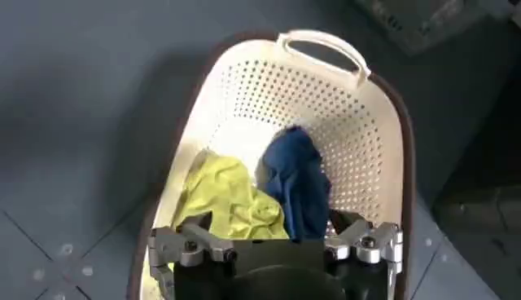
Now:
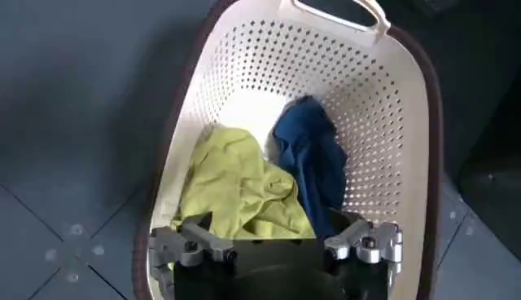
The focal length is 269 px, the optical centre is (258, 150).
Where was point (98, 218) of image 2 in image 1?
[89, 239]
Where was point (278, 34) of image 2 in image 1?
[270, 73]
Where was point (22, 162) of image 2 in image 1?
[17, 181]
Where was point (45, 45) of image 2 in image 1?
[48, 68]
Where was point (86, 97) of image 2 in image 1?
[85, 120]
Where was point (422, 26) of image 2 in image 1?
[402, 65]
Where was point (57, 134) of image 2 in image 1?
[54, 154]
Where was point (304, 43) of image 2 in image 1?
[293, 81]
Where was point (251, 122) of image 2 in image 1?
[241, 151]
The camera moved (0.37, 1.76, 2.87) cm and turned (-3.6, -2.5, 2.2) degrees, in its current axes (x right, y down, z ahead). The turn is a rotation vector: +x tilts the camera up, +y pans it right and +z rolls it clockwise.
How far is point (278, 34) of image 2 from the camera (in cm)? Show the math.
Same point in image 1: (270, 73)
Lens distortion: small
Without the rotation = (270, 73) rotated by (3.6, 2.5, -2.2) degrees = (279, 53)
Disparity in y = 53 - 34 = 19 px
Pixels from centre = 53 - 150 = -97 px
Depth = (focal length * move down - pixels from centre * move ahead) / disparity = (269 * 1.76 - (-97) * 2.87) / 19 = (473.44 - (-278.39)) / 19 = 751.83 / 19 = 39.6 cm
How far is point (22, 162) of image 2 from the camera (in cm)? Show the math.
Same point in image 1: (17, 181)
Lens distortion: small
Without the rotation = (17, 181) rotated by (3.6, 2.5, -2.2) degrees = (40, 172)
Disparity in x = 40 - 22 = 18 px
Pixels from centre = 40 - 258 = -218 px
Depth = (focal length * move right - pixels from centre * move ahead) / disparity = (269 * 0.37 - (-218) * 2.87) / 18 = (99.53 - (-625.66)) / 18 = 725.19 / 18 = 40.3 cm
